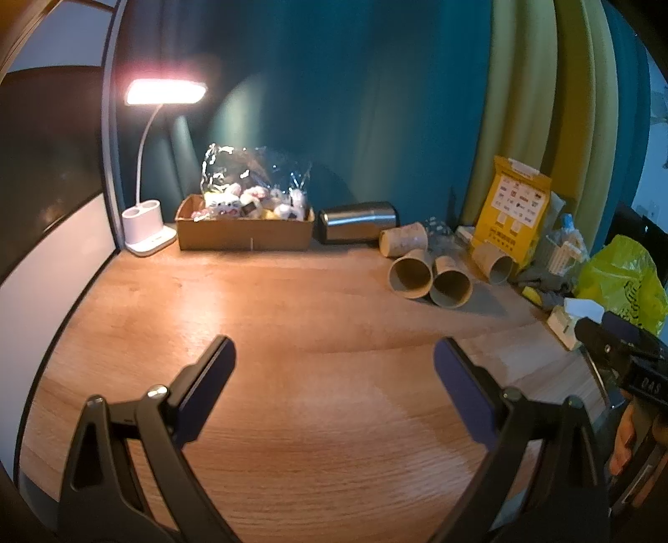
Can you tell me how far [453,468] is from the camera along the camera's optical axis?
0.596 ft

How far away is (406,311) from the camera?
0.380m

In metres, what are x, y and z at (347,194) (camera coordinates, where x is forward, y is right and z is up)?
(0.576, 0.034, 0.181)

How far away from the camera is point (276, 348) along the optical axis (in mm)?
290

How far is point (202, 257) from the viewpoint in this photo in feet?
1.366

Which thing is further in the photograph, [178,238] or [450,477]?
[178,238]

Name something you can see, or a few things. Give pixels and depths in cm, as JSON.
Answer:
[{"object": "lit desk lamp", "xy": [146, 226], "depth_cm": 39.7}]

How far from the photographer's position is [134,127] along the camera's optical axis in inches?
12.46

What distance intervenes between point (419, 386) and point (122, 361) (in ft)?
1.173

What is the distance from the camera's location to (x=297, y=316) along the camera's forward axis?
0.340 m

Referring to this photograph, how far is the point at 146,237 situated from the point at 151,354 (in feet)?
0.911

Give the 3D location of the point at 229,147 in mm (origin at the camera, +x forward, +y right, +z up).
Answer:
(421, -197, 238)

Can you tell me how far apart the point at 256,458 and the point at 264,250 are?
358 millimetres

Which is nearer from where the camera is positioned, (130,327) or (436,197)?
(130,327)

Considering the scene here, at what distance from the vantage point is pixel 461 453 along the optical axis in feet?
0.640

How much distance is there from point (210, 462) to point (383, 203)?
531mm

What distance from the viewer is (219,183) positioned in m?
0.411

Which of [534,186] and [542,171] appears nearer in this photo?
[534,186]
